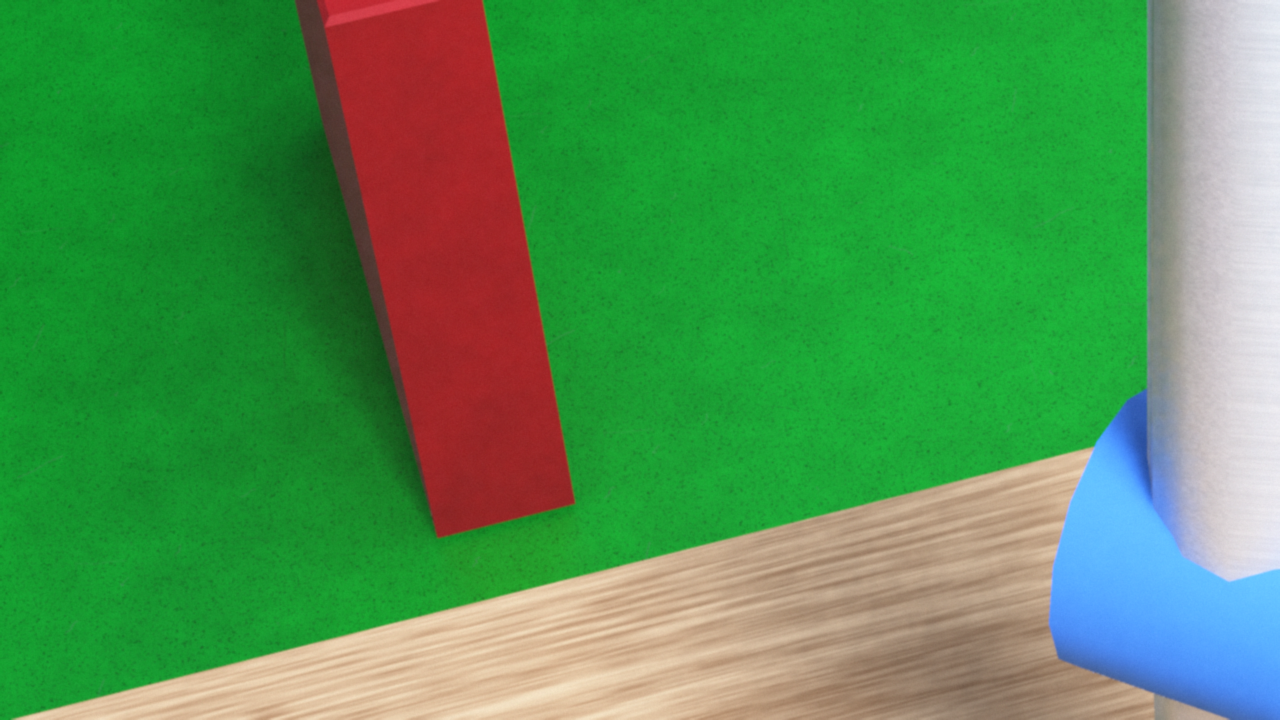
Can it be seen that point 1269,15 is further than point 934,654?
No

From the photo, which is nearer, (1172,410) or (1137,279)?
(1172,410)

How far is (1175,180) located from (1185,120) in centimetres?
1.5

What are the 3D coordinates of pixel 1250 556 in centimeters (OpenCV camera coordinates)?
(11.6, 3.7, 70.7)

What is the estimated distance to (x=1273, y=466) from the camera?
692mm

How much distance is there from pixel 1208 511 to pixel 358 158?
147.4 centimetres

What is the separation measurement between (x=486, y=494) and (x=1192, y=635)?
1634mm

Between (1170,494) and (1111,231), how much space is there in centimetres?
180.4

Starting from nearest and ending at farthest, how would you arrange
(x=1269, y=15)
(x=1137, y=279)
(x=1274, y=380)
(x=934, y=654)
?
1. (x=1269, y=15)
2. (x=1274, y=380)
3. (x=934, y=654)
4. (x=1137, y=279)

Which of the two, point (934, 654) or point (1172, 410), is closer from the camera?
point (1172, 410)

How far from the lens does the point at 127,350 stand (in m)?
2.531

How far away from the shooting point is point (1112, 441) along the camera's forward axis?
731 mm

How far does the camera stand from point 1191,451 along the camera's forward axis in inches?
27.51

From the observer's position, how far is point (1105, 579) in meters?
0.725

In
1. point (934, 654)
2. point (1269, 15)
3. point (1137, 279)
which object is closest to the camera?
point (1269, 15)

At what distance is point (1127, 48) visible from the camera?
2.643 m

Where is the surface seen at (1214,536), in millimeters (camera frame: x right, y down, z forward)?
(109, 34, 708)

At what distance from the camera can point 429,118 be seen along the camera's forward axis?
2.140 m

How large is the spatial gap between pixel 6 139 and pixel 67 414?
0.315 meters

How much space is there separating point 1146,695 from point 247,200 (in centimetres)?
172.8

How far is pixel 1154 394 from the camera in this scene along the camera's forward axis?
70.3cm

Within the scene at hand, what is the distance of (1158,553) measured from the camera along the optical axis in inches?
28.32

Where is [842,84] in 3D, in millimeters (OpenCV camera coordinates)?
(144, -196, 2652)
